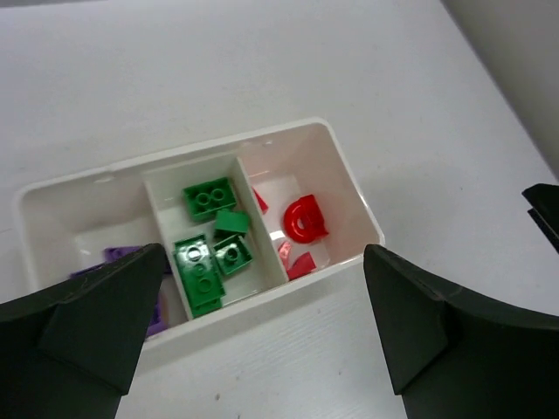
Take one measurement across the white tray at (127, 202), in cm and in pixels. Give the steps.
Physical size ~ 14.2 cm
Opposite edges: (176, 149), (220, 318)
Apparent size = sqrt((220 - 176)**2 + (318 - 149)**2) = 175 px
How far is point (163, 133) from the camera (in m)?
0.387
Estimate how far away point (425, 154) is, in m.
0.473
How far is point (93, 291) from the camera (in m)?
0.092
